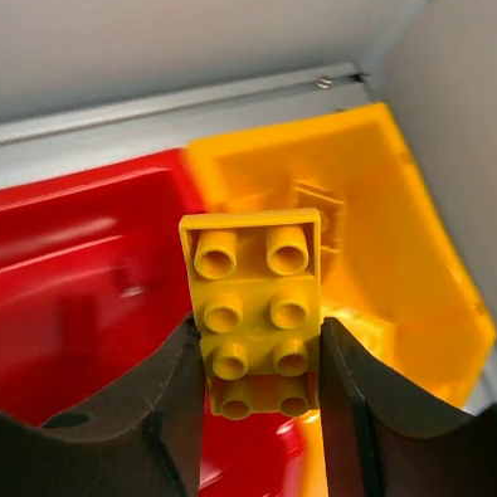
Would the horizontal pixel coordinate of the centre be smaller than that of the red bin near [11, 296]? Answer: No.
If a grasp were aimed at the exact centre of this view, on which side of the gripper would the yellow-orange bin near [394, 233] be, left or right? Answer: Right.
